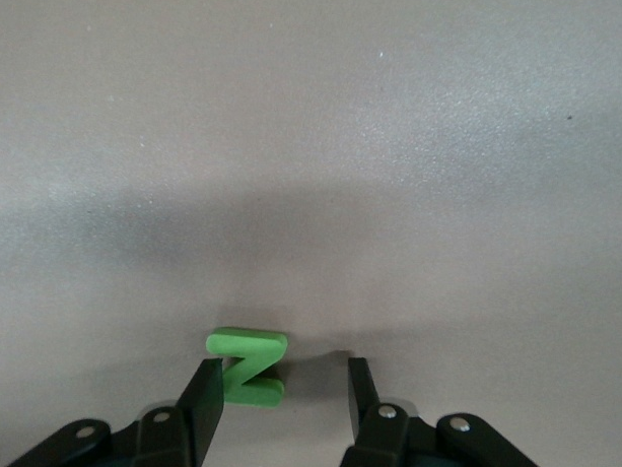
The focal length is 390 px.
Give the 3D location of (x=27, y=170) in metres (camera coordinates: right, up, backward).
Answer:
(-0.114, 0.026, -0.157)

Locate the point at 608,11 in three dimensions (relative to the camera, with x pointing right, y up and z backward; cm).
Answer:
(10.8, 8.1, -14.3)

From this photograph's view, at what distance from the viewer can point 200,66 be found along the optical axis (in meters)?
0.15

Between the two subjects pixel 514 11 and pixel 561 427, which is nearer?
pixel 514 11

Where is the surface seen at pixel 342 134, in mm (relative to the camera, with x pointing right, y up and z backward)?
(12, 38, -151)

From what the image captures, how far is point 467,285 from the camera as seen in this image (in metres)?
0.16

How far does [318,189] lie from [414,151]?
40 millimetres

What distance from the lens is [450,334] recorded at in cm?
16.0

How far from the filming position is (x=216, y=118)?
0.15m

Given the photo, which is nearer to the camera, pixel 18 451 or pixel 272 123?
pixel 272 123

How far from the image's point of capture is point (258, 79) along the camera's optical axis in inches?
5.88

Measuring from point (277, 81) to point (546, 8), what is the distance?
102 mm

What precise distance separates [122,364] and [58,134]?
98 mm

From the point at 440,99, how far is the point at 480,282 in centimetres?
7.3

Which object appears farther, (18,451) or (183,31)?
(18,451)

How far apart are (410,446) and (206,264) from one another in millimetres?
99

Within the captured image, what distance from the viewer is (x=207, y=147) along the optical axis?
6.03 inches

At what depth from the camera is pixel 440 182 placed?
15.2 cm

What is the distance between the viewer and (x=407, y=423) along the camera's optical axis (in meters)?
0.11

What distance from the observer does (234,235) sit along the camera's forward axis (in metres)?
0.16
